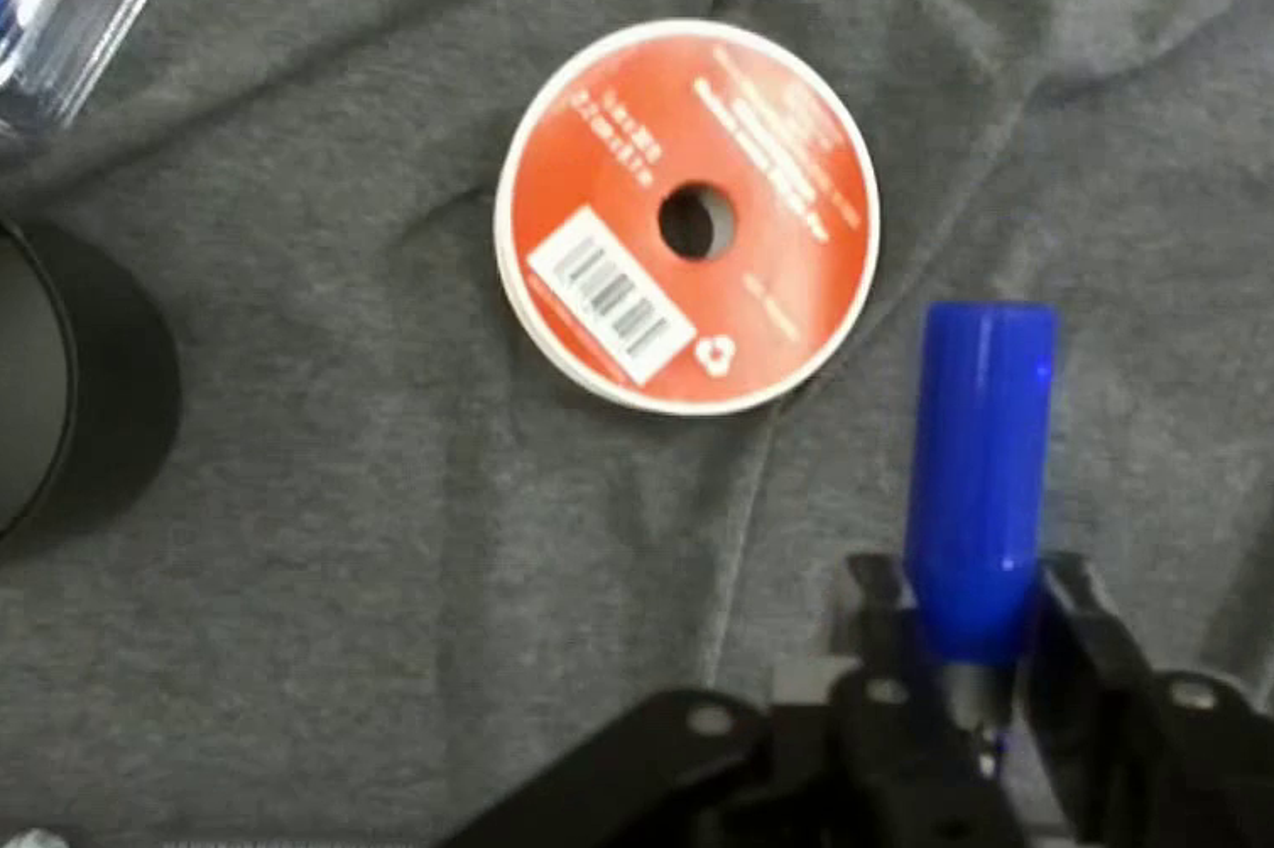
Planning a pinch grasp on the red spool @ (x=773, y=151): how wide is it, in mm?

101 mm

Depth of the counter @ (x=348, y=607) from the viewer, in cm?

33.3 cm

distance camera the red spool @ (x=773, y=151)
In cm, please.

32.4 cm

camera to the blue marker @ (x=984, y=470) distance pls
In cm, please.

16.1 cm

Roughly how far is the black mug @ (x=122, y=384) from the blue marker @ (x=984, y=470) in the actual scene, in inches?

7.7 in

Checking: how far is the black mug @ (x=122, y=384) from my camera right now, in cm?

26.4 cm

